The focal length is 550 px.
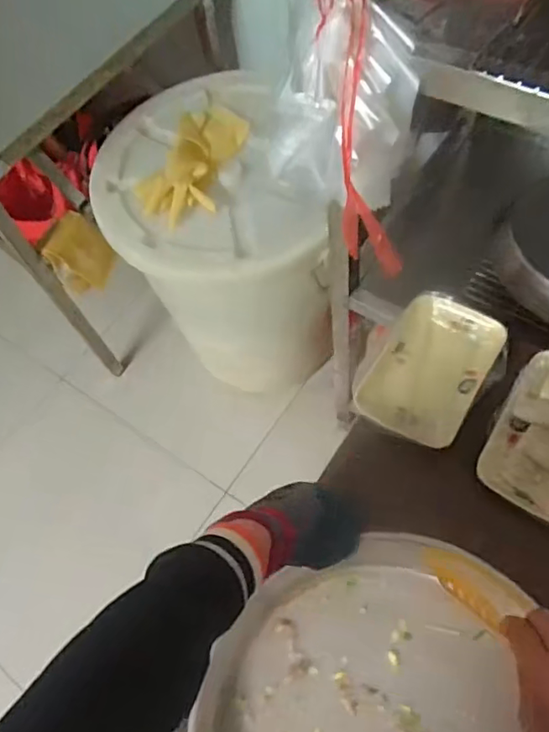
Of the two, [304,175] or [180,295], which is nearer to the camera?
[304,175]

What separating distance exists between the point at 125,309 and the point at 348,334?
0.768 m

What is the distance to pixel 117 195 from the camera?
3.485 ft

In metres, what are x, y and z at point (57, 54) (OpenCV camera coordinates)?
(-0.510, -0.732, 1.301)

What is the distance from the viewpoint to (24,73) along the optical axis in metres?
1.287

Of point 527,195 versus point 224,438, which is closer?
point 527,195

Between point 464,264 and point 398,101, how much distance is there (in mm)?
422

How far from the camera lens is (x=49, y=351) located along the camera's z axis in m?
2.176

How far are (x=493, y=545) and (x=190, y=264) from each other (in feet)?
2.378

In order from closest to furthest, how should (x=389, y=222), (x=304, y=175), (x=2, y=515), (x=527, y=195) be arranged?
(x=304, y=175) < (x=527, y=195) < (x=389, y=222) < (x=2, y=515)

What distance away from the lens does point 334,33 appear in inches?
19.65

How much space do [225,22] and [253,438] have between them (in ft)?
3.219

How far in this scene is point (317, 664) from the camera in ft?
1.769

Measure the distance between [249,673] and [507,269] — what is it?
68.3 cm

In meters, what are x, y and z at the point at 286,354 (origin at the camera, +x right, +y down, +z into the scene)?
(0.029, -0.027, 1.327)

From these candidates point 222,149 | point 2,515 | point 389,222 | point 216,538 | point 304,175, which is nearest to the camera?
point 216,538

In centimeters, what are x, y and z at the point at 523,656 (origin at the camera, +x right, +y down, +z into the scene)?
(18.3, 21.4, 40.7)

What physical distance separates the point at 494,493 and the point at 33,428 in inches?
53.00

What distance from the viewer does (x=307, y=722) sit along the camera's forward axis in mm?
518

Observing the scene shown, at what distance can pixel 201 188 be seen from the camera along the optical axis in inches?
41.21

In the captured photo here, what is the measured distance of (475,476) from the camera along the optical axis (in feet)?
1.964

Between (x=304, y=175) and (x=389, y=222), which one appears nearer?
(x=304, y=175)

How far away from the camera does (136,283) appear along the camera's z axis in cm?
153.2
